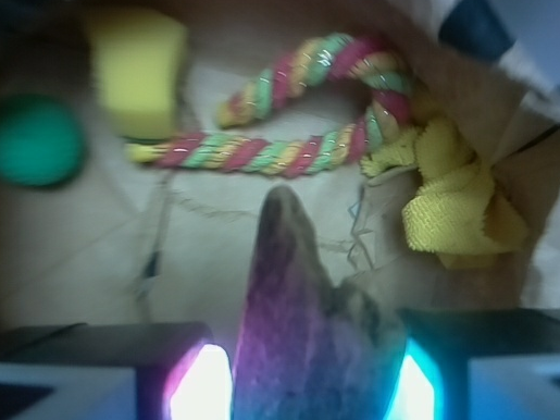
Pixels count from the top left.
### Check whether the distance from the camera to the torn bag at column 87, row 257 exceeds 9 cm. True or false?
True

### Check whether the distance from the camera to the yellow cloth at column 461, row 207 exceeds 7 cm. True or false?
True

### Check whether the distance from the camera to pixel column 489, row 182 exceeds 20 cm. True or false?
False

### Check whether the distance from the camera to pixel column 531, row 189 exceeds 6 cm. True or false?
True

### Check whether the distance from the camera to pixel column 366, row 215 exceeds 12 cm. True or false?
True

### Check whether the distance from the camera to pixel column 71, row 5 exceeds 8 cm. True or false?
True

